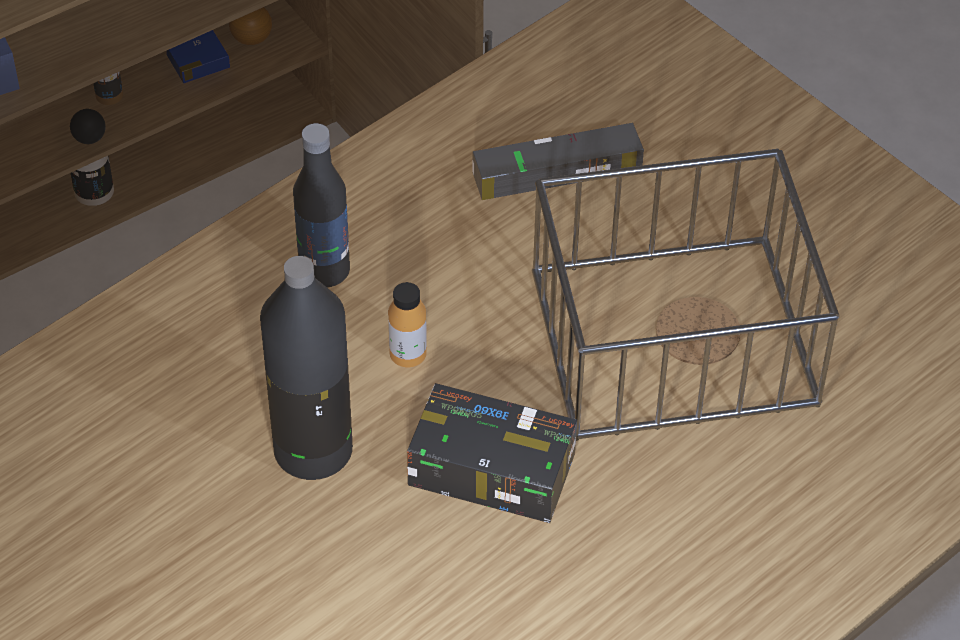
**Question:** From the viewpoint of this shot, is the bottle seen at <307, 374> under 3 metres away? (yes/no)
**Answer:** Yes.

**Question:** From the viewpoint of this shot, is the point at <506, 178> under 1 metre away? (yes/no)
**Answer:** No.

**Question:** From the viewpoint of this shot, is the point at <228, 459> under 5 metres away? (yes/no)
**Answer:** Yes.

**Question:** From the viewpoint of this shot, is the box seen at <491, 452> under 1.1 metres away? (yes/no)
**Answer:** No.

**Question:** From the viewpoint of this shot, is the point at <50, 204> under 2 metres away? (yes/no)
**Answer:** No.

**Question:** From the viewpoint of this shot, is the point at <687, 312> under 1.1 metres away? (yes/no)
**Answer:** No.

